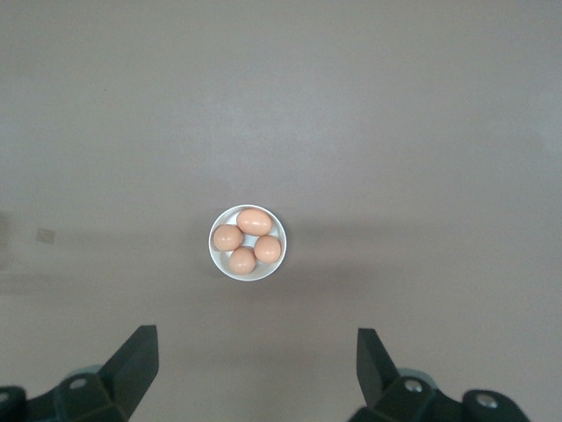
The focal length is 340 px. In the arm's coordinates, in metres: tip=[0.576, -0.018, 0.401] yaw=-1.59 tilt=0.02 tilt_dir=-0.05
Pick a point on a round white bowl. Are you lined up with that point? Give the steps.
Round white bowl: at (247, 242)
Going straight down, the gripper lands at: (274, 226)
Gap right in the image ≈ -0.044 m
Gap up in the image ≈ -0.024 m
Image right, in the arm's axes = (cos(yaw), sin(yaw)) = (cos(-1.59), sin(-1.59)) = (-0.019, -1.000)
Image up, in the arm's axes = (-sin(yaw), cos(yaw)) = (1.000, -0.019)
Move = gap right · image right + gap up · image up = -0.044 · (-0.019, -1.000) + (-0.024) · (1.000, -0.019) = (-0.023, 0.044) m
Goal = tip + move = (0.576, -0.018) + (-0.023, 0.044) = (0.553, 0.026) m
Distance to move = √((-0.023)² + 0.044²) = 0.050 m
Lined up (within 0.02 m)? 0.050 ≥ 0.02, so no
